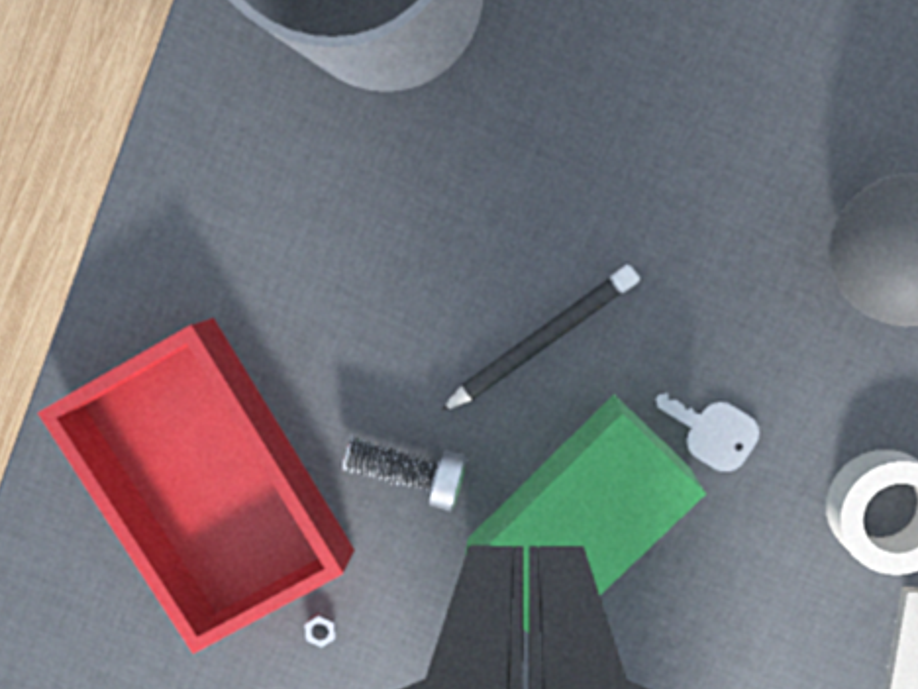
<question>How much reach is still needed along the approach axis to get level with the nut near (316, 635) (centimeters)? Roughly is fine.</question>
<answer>26 cm</answer>
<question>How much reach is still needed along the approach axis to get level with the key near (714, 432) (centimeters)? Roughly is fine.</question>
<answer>26 cm</answer>
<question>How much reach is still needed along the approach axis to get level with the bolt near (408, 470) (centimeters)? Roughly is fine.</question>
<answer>25 cm</answer>
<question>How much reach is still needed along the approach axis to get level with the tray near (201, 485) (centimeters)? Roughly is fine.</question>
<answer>26 cm</answer>
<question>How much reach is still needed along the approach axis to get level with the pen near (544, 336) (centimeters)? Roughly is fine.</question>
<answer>26 cm</answer>
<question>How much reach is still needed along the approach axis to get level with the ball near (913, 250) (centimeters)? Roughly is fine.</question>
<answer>21 cm</answer>
